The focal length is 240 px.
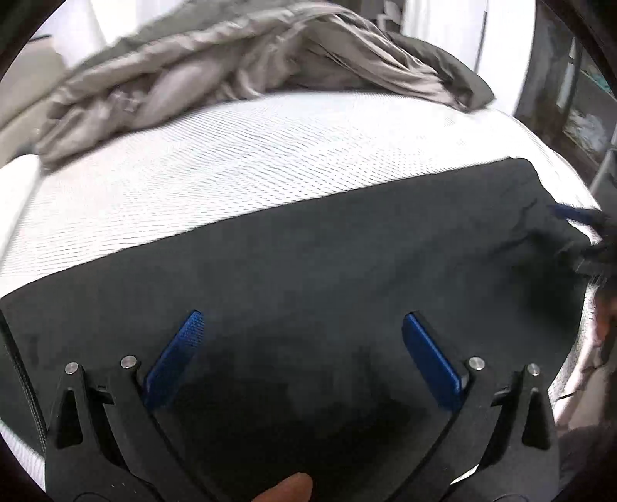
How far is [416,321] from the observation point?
0.10 metres

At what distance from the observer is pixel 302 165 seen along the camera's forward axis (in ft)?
1.06

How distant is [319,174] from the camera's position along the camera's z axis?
310 mm

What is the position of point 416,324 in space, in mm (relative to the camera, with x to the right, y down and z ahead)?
(53, 36, 101)

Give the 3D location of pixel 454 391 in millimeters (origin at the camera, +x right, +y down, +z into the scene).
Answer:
(51, 48, 58)

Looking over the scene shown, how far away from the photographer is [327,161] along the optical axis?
332 millimetres

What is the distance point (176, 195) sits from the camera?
10.79 inches

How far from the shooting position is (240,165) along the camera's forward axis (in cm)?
31.7

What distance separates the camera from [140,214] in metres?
0.25

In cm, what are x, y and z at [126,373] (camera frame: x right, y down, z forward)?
(-6.3, 4.4, 5.8)

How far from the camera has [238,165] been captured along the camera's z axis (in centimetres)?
31.9

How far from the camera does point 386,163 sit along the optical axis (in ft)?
1.13
